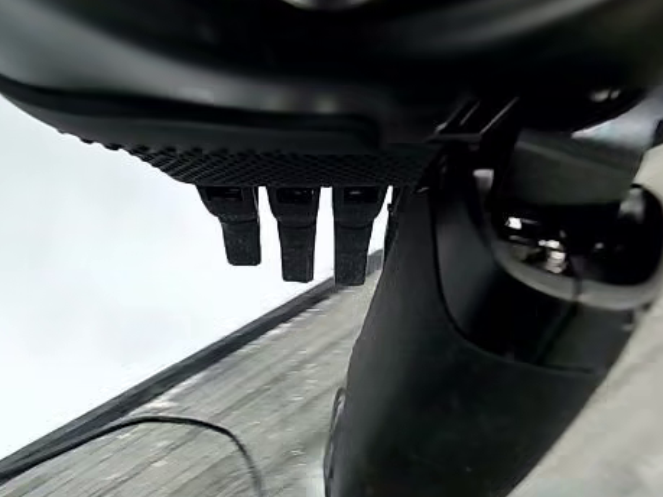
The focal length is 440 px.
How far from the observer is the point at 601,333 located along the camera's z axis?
0.060 meters

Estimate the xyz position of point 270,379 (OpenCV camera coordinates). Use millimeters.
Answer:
(-77, 165, 543)

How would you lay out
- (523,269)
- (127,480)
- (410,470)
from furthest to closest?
(127,480) → (410,470) → (523,269)

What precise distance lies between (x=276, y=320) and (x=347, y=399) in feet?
1.619

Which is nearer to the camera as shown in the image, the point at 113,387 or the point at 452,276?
the point at 452,276

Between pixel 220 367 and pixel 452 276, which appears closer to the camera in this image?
pixel 452 276

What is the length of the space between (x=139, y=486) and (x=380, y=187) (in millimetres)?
545

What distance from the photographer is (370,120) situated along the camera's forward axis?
5.7cm

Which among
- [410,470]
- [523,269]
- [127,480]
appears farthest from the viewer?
[127,480]

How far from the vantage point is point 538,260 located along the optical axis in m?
0.062

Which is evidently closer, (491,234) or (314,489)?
(491,234)

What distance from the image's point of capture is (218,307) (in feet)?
1.837

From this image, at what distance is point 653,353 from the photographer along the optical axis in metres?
0.607

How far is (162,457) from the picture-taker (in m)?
0.502

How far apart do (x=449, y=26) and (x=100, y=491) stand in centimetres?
60.4

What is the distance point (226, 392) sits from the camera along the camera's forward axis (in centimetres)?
53.4

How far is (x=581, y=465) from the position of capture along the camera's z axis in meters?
0.536

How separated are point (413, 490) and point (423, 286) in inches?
1.84

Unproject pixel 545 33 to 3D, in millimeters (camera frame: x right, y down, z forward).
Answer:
(23, -23, 47)

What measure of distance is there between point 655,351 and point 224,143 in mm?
735

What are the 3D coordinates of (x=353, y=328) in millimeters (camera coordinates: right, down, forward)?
(29, 108, 581)

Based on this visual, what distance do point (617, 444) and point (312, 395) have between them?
1.296 ft

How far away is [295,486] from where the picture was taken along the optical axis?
0.500 metres
